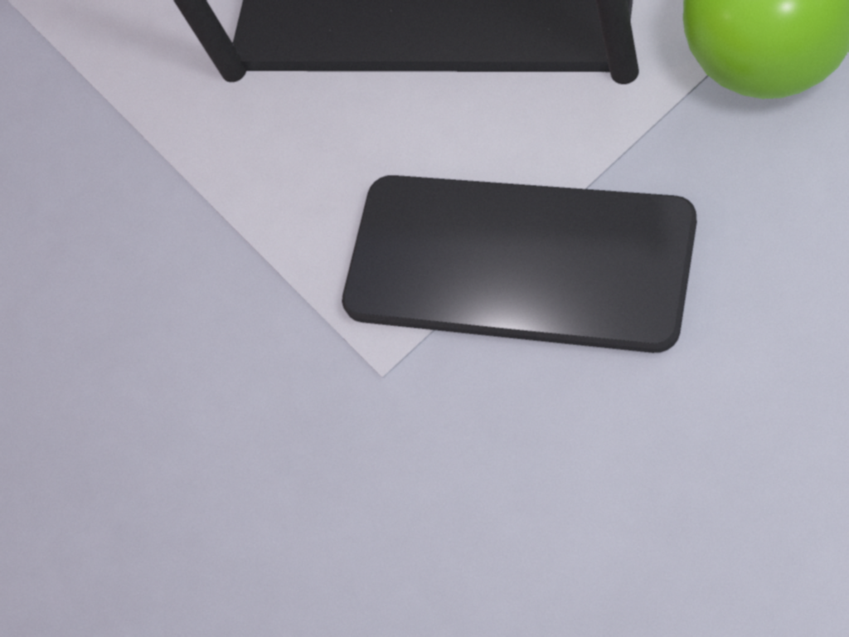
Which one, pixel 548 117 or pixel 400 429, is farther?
pixel 548 117

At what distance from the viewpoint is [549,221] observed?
658 mm

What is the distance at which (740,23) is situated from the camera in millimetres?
614

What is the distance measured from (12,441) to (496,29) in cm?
30.7

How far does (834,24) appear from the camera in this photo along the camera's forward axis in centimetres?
61.3

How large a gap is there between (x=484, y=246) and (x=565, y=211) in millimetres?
40

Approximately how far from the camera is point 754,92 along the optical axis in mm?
638

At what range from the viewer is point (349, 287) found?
0.668 metres

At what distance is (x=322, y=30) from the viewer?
0.731 metres

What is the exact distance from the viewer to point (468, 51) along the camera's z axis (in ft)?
2.314

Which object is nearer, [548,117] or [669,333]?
[669,333]

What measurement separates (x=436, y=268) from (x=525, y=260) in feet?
0.135

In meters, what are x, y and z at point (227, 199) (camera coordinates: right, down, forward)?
(-0.098, -0.059, 0.714)

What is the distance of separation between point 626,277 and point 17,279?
12.09 inches

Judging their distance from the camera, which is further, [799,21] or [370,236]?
[370,236]

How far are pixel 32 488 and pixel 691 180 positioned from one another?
13.33 inches

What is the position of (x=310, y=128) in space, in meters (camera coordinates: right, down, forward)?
(-0.057, -0.095, 0.720)

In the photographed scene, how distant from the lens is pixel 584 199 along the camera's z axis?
0.659m

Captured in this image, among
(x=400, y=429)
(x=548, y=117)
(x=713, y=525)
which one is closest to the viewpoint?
(x=713, y=525)

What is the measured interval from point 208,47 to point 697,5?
0.242 m

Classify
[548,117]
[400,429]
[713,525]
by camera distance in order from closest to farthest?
[713,525] < [400,429] < [548,117]

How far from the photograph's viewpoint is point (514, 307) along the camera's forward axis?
645 mm

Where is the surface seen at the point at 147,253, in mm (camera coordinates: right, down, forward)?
(-138, -32, 714)
